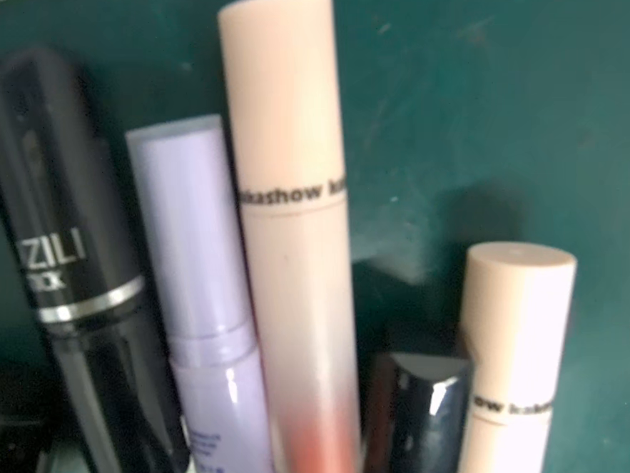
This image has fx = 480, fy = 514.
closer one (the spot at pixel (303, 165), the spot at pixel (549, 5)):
the spot at pixel (303, 165)
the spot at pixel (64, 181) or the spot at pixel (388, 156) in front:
the spot at pixel (64, 181)
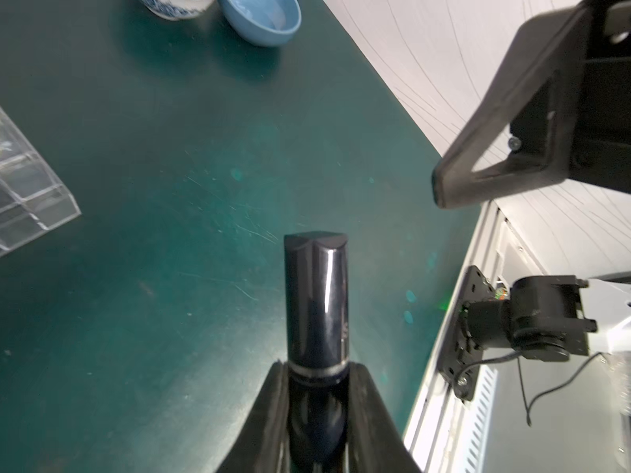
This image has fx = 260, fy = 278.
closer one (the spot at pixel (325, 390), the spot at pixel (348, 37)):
the spot at pixel (325, 390)
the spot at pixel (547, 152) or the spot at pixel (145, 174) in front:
the spot at pixel (547, 152)
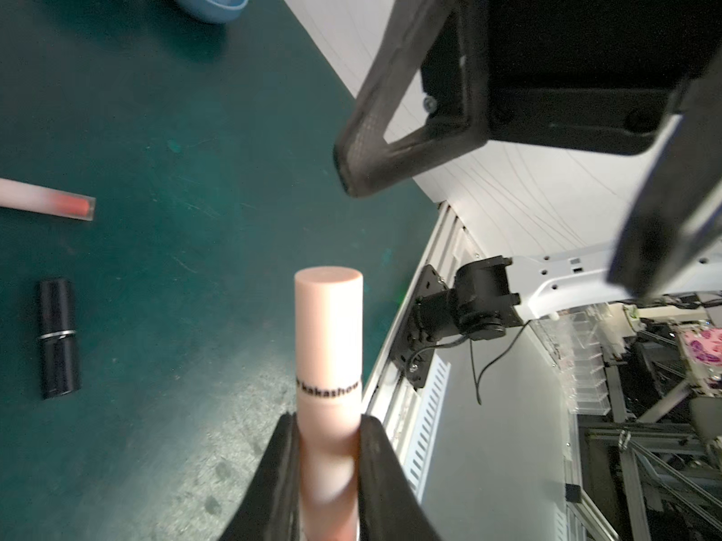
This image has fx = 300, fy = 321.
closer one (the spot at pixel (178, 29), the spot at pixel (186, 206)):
the spot at pixel (186, 206)
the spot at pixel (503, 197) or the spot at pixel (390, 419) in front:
the spot at pixel (390, 419)
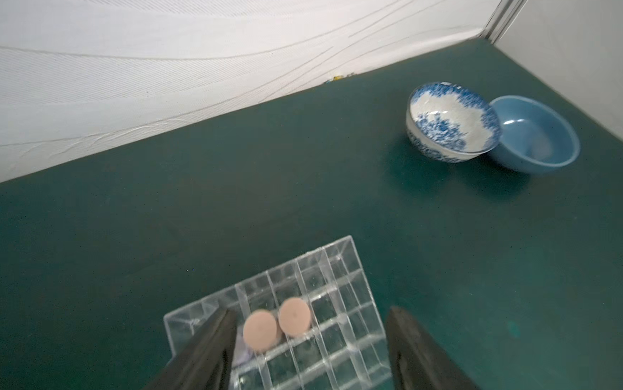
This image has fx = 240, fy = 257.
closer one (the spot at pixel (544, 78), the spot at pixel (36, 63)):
the spot at pixel (36, 63)
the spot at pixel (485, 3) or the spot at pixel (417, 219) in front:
the spot at pixel (417, 219)
